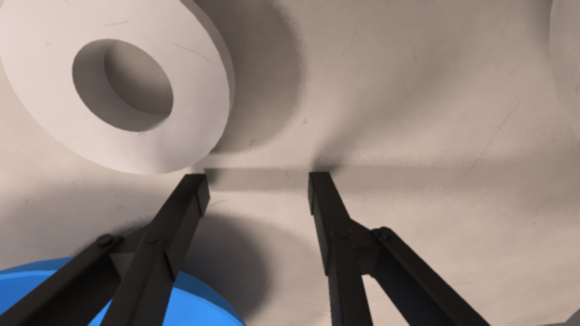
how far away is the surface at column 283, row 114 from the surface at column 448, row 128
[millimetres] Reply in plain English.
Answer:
The distance separating the surface at column 448, row 128 and the surface at column 283, row 114 is roughly 84 mm.
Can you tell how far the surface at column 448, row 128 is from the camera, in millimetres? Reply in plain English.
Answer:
The picture puts the surface at column 448, row 128 at a depth of 126 mm.
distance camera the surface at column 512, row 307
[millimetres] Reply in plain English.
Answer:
Along the camera's viewing axis, the surface at column 512, row 307 is 232 mm out.
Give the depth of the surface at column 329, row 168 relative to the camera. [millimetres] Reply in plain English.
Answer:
Along the camera's viewing axis, the surface at column 329, row 168 is 133 mm out.
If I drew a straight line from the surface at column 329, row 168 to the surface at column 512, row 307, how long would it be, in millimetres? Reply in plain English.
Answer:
The straight-line distance between the surface at column 329, row 168 and the surface at column 512, row 307 is 249 mm.
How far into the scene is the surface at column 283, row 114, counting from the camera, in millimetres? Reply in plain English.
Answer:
The camera is separated from the surface at column 283, row 114 by 115 mm.
